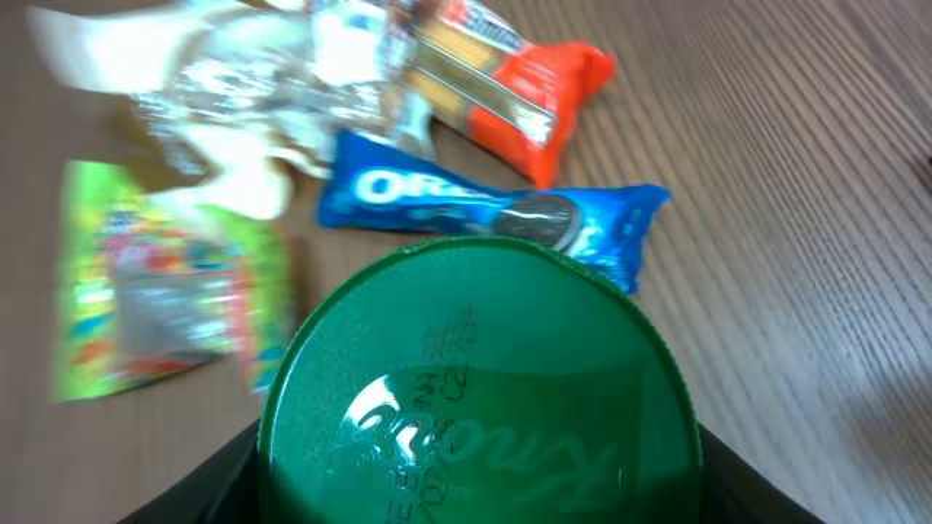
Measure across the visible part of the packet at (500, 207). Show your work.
Real size ≈ 17.6 cm
Edges: (333, 171), (642, 239)
Apparent size = √((642 − 333)² + (239 − 171)²) = 316 px
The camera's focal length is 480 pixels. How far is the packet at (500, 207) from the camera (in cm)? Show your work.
Distance from the camera = focal length × real size ÷ apparent size = 480 × 17.6 ÷ 316 = 26.7 cm
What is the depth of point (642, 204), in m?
0.243
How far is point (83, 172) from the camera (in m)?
0.272
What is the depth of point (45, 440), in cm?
29.4
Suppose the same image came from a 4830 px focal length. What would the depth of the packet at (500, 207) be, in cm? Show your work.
Distance from the camera = focal length × real size ÷ apparent size = 4830 × 17.6 ÷ 316 = 269.0 cm
